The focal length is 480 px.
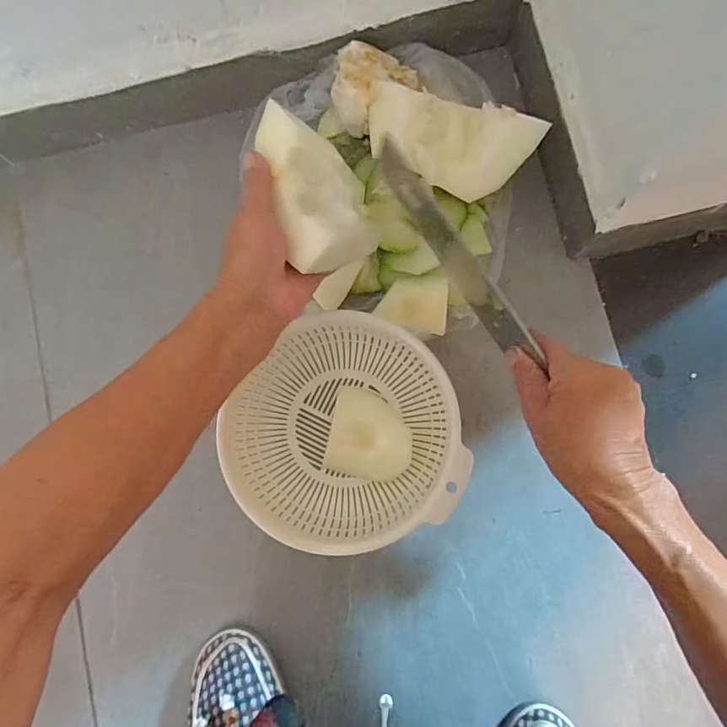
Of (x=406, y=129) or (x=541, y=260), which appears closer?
(x=406, y=129)

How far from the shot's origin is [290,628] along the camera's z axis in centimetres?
47.6

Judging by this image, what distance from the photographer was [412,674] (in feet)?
1.534

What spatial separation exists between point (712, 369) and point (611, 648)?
0.304 metres

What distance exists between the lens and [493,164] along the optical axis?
44.7 cm

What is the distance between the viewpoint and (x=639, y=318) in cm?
50.8

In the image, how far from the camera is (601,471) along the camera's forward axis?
0.295 metres

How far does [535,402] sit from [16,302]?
0.553 m

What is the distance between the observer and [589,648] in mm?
464

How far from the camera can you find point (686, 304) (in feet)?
1.674

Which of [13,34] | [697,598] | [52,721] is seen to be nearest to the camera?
[697,598]

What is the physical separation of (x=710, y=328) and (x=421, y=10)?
0.447 m

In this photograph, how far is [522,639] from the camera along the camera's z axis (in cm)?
46.9

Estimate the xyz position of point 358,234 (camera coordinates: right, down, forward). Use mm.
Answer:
(-4, -104, 383)

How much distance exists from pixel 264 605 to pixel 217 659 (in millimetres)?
61

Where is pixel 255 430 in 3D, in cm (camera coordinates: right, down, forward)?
(-10.8, 6.7, 47.5)

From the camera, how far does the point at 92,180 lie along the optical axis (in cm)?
53.7

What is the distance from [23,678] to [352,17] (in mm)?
567

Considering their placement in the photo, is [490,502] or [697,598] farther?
[490,502]

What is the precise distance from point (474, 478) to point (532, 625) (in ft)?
0.498

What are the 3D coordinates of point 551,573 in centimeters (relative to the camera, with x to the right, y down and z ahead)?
(18.7, 20.9, 47.2)

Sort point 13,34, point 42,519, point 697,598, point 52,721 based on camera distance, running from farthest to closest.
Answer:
point 52,721, point 13,34, point 697,598, point 42,519

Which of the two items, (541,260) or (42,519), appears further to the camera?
(541,260)
